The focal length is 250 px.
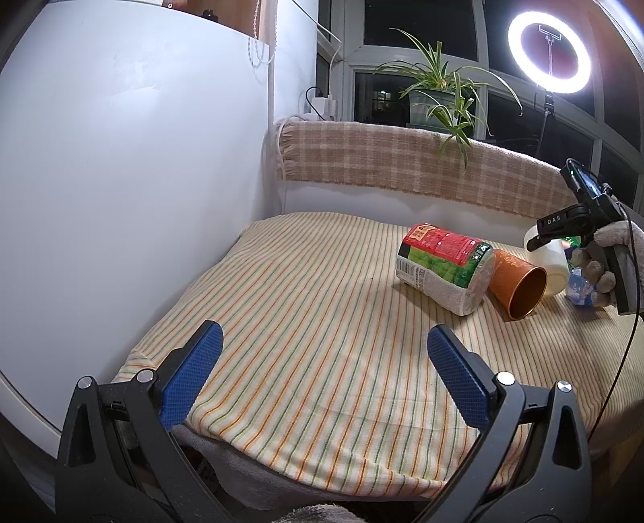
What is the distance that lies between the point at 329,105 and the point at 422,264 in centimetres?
58.7

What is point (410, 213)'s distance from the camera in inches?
19.74

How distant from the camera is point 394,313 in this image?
251mm

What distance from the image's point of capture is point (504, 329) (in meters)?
0.22

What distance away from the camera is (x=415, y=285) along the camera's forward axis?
266mm

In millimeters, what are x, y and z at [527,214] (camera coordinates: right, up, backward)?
(457, 91, -407)

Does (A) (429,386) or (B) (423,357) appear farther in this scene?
(B) (423,357)

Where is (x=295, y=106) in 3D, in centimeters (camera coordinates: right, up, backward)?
(-7.2, 39.4, -57.1)

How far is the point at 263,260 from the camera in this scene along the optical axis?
32.9cm

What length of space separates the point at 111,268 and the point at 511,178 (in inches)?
26.81

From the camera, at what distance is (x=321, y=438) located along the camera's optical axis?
135mm

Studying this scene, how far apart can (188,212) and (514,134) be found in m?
1.44

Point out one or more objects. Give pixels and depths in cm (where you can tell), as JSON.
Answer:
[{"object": "plaid woven cloth", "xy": [402, 160], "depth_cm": 45.3}, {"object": "potted spider plant", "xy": [435, 96], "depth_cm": 45.5}, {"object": "striped cloth", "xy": [322, 322], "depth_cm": 24.0}, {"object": "red-and-green fruit label", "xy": [442, 267], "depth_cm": 22.7}, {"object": "lit ring light", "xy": [549, 52]}, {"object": "orange paper cup", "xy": [519, 285]}]

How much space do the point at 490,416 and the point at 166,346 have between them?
0.25 meters

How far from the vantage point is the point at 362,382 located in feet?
0.58

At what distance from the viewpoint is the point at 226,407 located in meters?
0.15

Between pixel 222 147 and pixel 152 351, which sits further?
pixel 222 147

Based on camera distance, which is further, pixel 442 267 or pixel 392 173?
pixel 392 173
